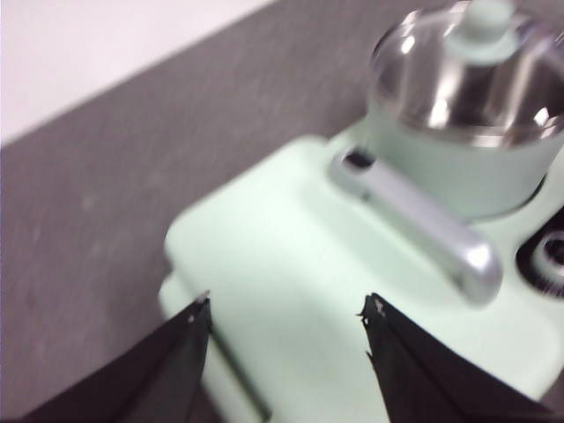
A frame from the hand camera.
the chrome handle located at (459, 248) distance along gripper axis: 10 centimetres
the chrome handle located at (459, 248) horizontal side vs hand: right
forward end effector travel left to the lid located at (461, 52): 19 centimetres
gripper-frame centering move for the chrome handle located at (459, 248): right 10 centimetres, then down 3 centimetres
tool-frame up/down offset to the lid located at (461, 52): up 8 centimetres
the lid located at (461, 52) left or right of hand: right
